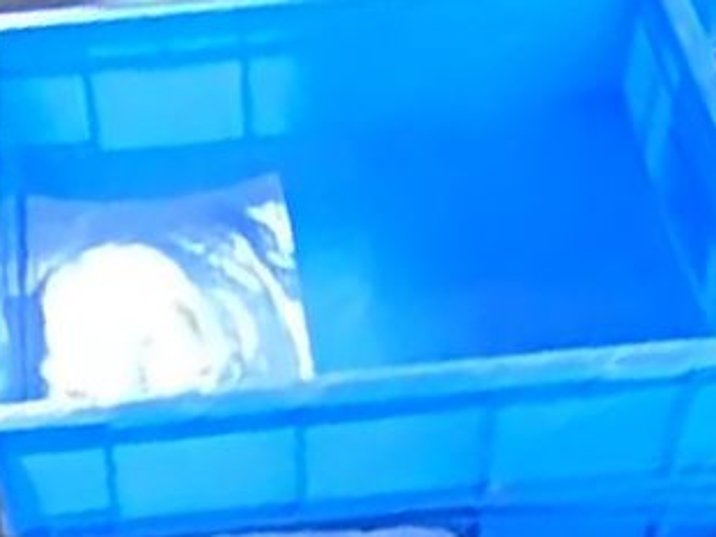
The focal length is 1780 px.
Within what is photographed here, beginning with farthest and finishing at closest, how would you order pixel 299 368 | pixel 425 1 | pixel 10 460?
pixel 425 1 > pixel 299 368 > pixel 10 460

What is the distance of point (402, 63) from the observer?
1090mm

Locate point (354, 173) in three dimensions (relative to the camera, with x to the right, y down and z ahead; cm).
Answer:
(-0.2, -5.8, 109.5)

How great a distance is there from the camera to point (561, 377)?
0.852m

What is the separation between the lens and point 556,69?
43.64 inches

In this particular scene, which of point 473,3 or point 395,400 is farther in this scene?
point 473,3

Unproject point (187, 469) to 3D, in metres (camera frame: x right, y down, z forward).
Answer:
(-0.084, 0.099, 0.879)

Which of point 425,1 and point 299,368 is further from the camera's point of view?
point 425,1

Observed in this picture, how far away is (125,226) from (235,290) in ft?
0.283

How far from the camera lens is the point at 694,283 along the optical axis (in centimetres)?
99.6

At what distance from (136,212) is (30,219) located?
0.065 metres

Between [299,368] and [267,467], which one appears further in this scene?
[299,368]

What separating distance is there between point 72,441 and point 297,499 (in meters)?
0.119

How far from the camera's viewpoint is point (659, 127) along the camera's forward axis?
1072 millimetres

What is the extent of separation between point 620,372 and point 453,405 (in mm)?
81

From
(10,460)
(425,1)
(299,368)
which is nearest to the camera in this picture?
(10,460)

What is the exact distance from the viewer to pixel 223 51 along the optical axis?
1065 millimetres

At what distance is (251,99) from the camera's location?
1081 millimetres

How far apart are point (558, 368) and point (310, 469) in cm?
13.3

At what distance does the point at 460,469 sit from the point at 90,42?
349 millimetres

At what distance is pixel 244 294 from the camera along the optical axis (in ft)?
3.332

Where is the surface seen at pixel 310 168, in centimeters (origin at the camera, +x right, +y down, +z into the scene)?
(-2.9, -6.1, 108.4)

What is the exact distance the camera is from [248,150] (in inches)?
42.99
